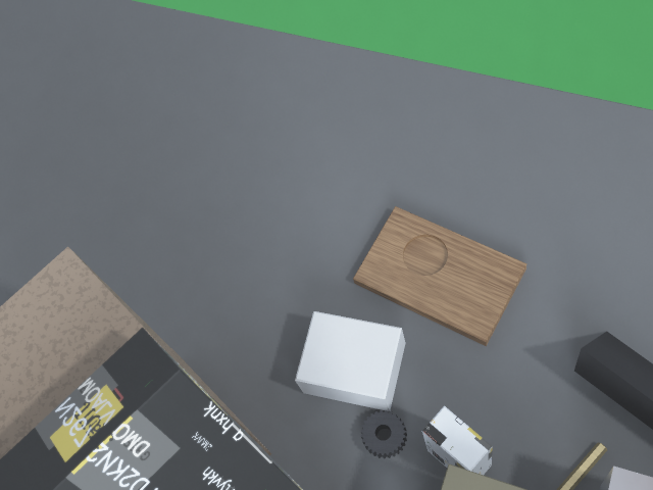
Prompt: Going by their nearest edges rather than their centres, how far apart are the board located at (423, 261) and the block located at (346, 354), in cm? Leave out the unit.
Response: 2.1

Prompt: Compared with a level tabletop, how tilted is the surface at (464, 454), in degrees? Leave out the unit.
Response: 0

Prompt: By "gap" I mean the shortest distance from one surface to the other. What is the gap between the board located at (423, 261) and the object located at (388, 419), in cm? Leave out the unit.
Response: 6.5

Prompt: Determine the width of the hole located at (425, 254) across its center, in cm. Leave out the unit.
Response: 2.9

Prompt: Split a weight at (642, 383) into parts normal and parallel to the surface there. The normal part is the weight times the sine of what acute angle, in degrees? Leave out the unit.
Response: 36

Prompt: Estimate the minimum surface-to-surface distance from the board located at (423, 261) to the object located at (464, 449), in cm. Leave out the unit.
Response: 5.6

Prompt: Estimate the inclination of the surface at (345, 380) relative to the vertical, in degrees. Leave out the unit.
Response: 90

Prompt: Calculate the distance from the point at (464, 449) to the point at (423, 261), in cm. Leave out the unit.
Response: 14.2

